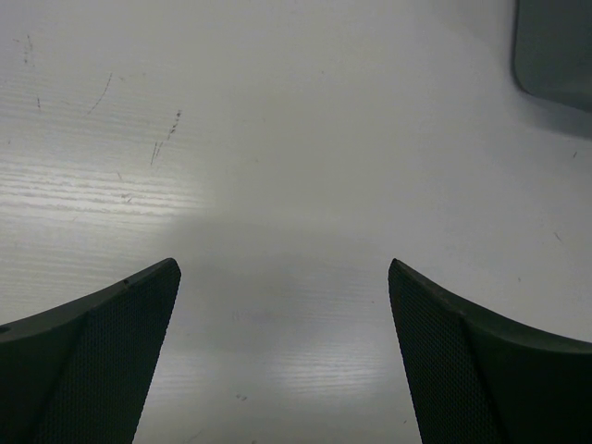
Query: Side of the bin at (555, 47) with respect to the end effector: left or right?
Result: right
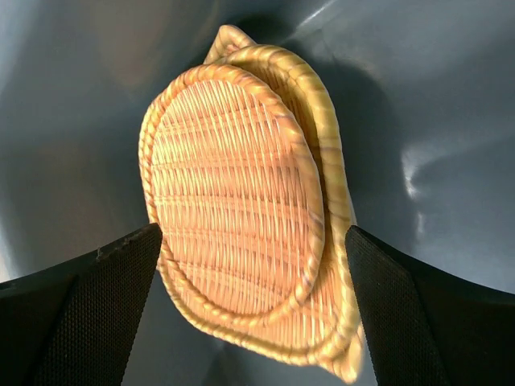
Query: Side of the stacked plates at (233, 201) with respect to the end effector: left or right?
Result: left
